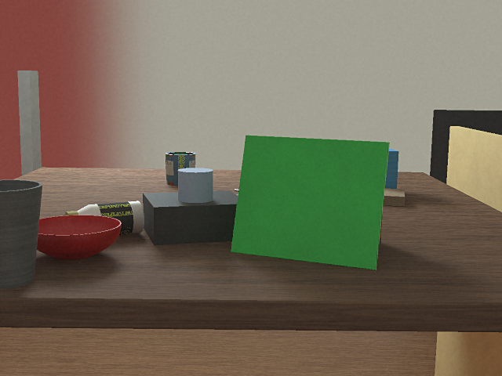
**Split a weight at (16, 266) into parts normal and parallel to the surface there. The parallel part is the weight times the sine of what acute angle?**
83°

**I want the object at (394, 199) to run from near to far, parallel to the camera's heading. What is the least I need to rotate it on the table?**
12°

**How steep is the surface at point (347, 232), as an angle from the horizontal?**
74°

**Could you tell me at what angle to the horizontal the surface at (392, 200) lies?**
89°

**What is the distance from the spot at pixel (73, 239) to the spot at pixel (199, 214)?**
0.179 m

